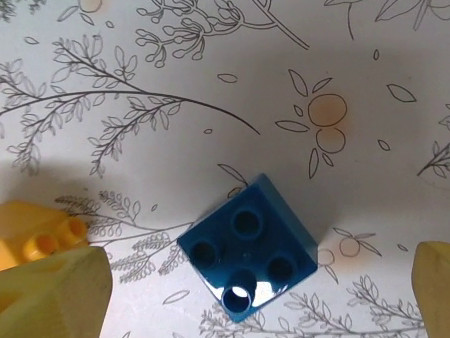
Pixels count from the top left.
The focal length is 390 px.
gripper opening for the blue brick @ 249,246: 0.035 m
